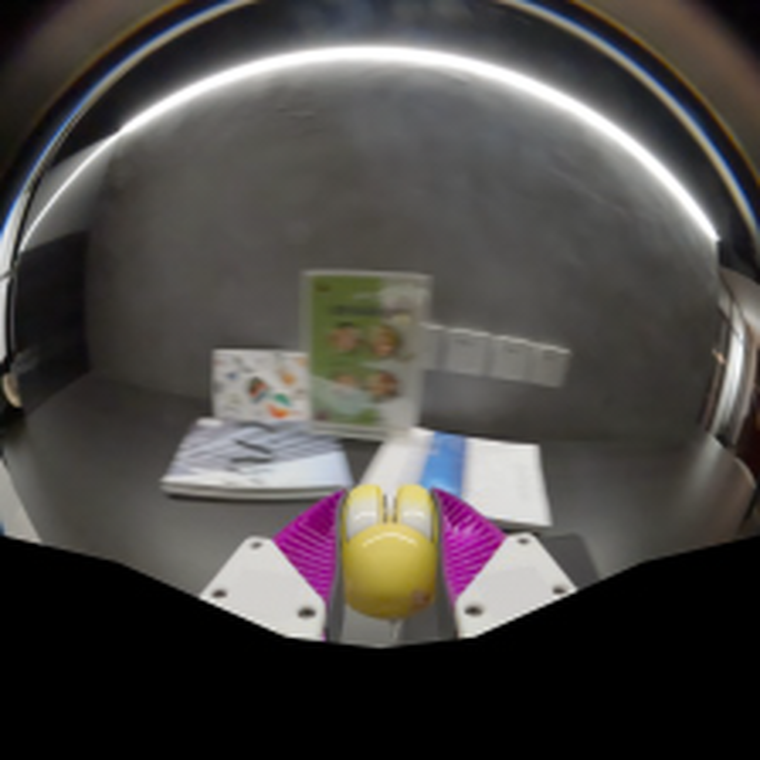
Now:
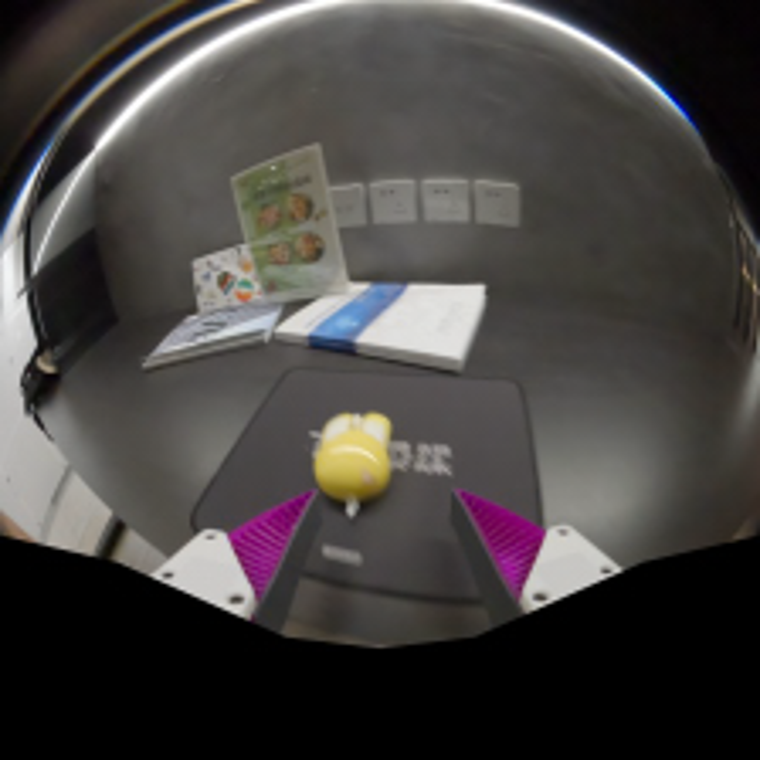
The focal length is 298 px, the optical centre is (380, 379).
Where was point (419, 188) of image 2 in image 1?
[490, 343]
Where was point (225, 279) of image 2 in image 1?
[256, 387]
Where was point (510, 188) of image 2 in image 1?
[565, 354]
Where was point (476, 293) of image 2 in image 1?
[530, 454]
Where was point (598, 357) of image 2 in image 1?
[613, 501]
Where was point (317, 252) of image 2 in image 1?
[388, 394]
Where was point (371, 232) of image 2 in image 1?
[436, 377]
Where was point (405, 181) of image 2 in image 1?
[482, 335]
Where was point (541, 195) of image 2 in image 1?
[581, 359]
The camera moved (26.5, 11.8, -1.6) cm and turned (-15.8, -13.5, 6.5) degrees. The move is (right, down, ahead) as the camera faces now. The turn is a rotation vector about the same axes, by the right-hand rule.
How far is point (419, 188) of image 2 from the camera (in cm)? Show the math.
In image 1: (490, 343)
Lens distortion: too large to triangulate
Depth ≈ 49.0 cm
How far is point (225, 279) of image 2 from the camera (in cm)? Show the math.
In image 1: (256, 387)
Lens distortion: too large to triangulate
Depth ≈ 64.1 cm
